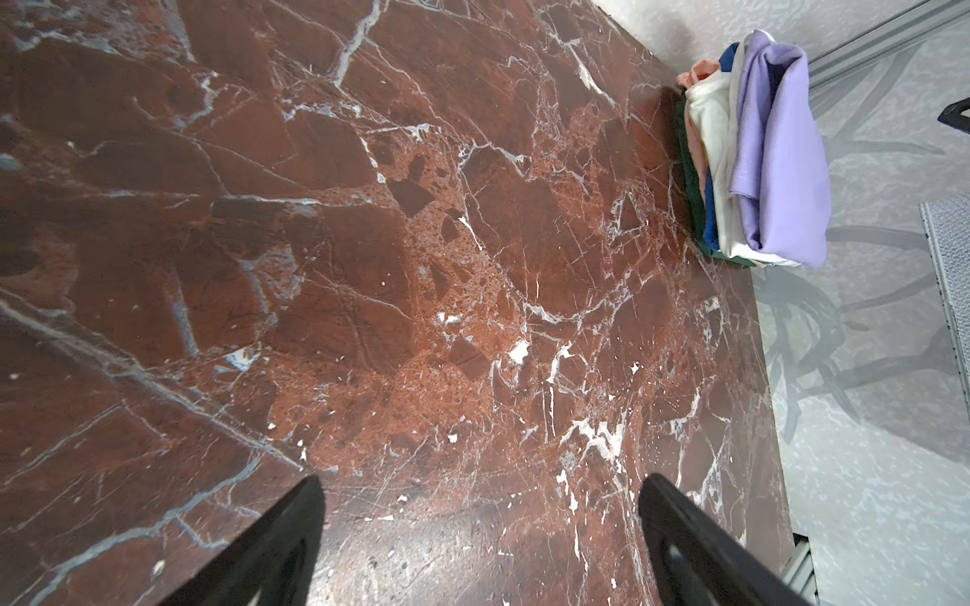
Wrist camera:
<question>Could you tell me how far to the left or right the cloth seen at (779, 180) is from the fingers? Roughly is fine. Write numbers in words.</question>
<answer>Right thirteen inches.</answer>
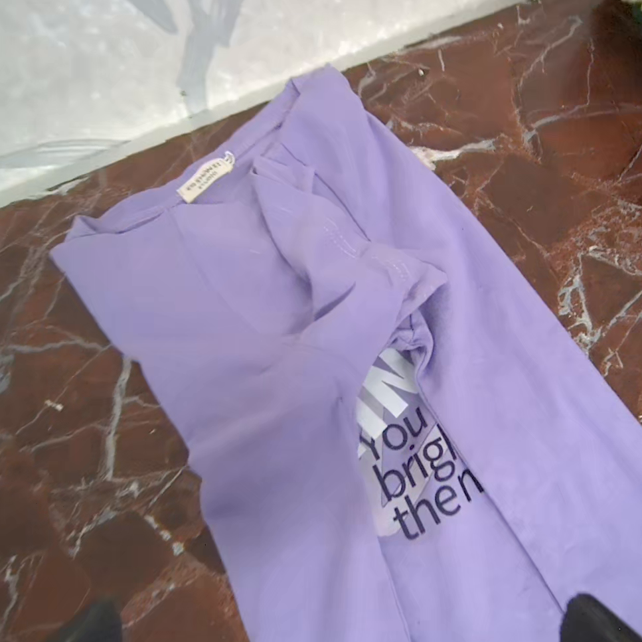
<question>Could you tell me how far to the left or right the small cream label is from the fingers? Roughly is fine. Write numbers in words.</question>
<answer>Left three inches.</answer>
